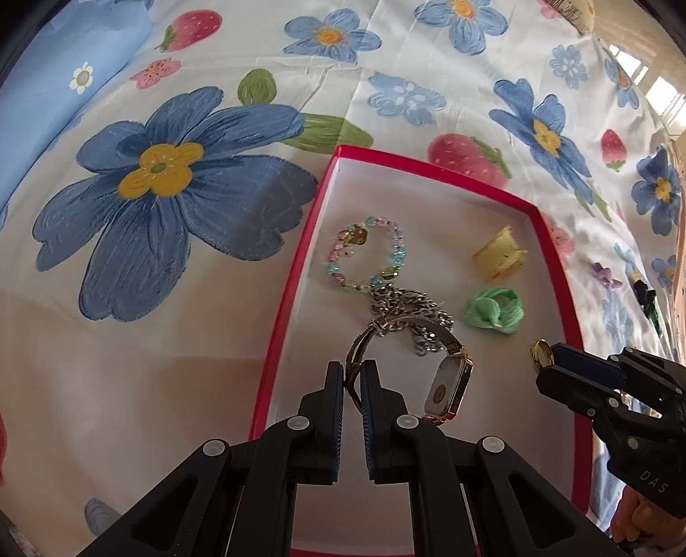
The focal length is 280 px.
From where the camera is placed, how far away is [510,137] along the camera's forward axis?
0.337 meters

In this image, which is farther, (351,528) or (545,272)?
(545,272)

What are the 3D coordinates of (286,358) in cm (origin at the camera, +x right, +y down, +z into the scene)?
(-3.1, 4.3, 14.5)

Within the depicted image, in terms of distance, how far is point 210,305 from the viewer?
0.150 meters

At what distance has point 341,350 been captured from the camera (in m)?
0.154

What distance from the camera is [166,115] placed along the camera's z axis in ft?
0.728

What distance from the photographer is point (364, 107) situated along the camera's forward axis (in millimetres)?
298

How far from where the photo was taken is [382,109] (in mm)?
306

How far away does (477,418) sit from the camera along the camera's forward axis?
13.9 cm

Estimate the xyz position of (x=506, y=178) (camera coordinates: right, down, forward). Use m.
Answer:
(0.196, -0.125, 0.279)

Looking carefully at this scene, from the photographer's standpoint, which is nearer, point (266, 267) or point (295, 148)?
point (266, 267)

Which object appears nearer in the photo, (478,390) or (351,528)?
(351,528)

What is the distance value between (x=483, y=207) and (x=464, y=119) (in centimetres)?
18.0

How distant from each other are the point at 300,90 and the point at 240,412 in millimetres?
333

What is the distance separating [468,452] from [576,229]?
1.195 feet

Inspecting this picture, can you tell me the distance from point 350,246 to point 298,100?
20.8 cm

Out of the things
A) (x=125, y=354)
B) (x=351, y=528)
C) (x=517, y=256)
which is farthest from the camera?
(x=517, y=256)

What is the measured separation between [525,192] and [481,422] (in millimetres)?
277

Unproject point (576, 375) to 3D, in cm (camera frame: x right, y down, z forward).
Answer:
(12.2, 4.8, 9.9)

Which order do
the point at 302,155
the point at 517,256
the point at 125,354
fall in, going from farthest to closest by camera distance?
1. the point at 302,155
2. the point at 517,256
3. the point at 125,354

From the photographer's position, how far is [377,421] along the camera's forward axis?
0.260 ft

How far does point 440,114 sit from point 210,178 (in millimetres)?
304

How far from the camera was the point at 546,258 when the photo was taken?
207 mm
